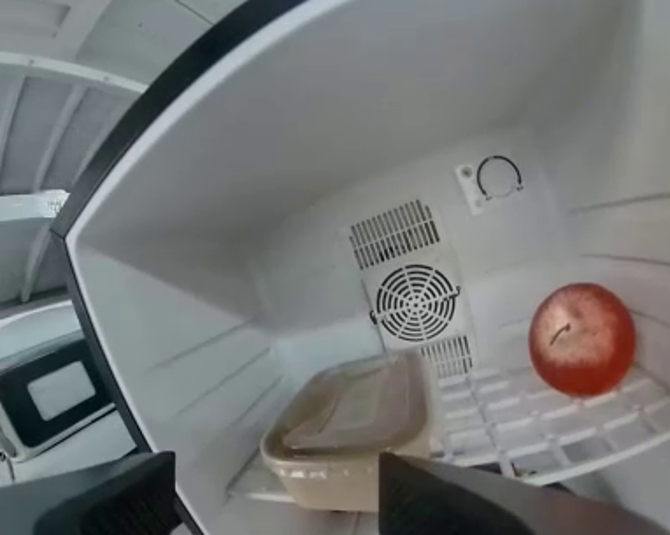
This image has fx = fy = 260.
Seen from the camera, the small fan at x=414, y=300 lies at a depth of 275 mm.
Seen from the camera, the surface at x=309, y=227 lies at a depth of 304 mm.
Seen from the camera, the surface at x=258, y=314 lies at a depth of 308 mm.
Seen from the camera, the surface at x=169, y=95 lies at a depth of 100 mm.
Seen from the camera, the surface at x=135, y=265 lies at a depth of 171 mm.
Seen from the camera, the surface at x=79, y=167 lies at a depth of 709 mm.
